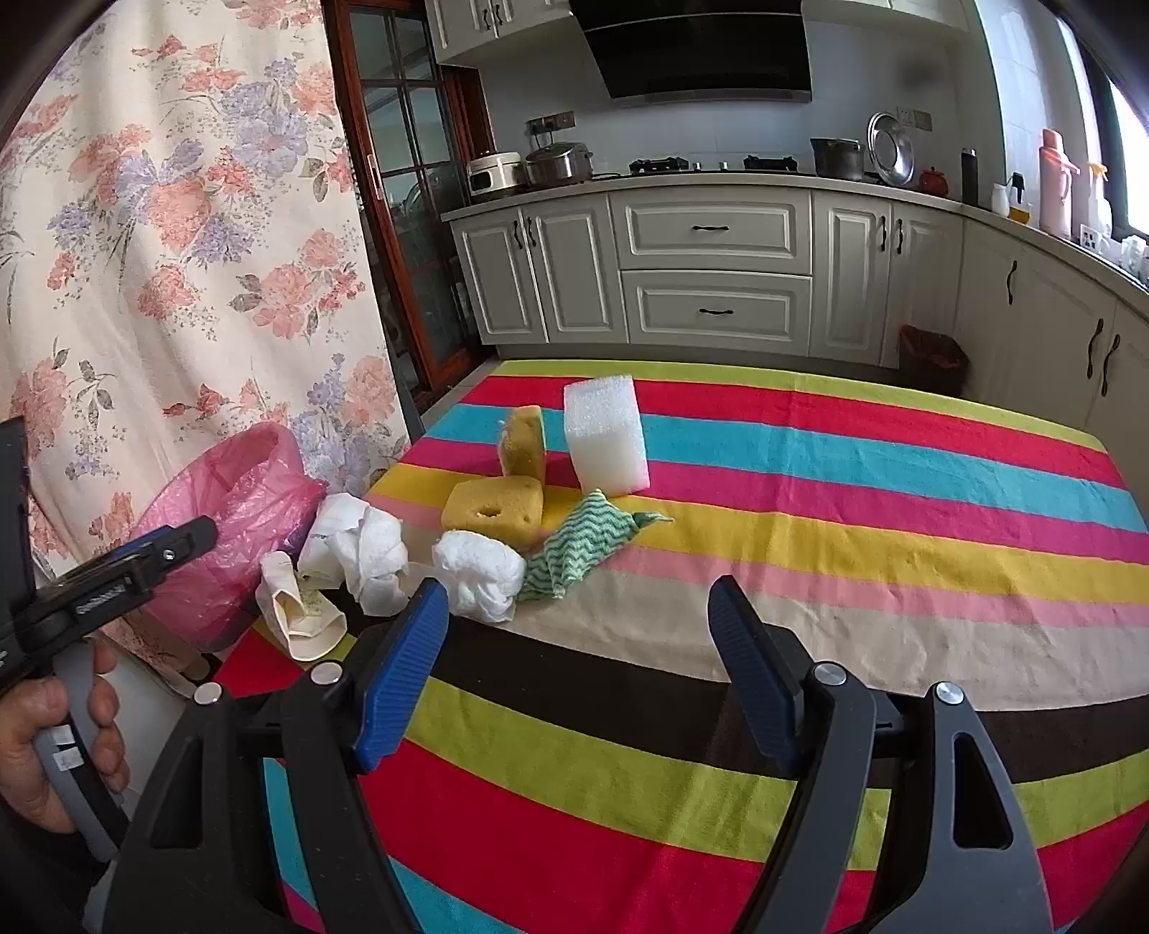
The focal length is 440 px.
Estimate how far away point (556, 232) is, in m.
1.603
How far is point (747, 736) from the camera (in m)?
0.178
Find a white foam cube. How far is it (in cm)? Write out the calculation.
Position in the image: (600, 410)
Edges: (594, 379), (614, 495)
Apparent span = √((614 − 594)² + (495 − 379)²) = 118 px
True span ≈ 8.6 cm
Distance from the camera = focal length × true span ÷ apparent span = 440 × 8.6 ÷ 118 = 32.1 cm
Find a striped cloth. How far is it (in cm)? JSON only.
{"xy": [576, 777], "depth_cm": 17.9}
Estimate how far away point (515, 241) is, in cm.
168.7
